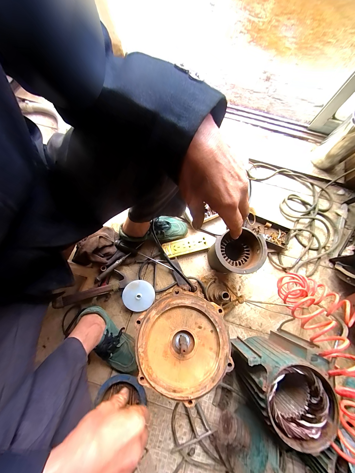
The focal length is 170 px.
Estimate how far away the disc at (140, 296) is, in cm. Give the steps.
Endpoints: (121, 296), (155, 296)
Actual span ≈ 11.9 cm
Apparent span = 155 - 121 = 34 px
Distance = focal length · actual span / apparent span = 170 · 11.9 / 34 = 59.5 cm
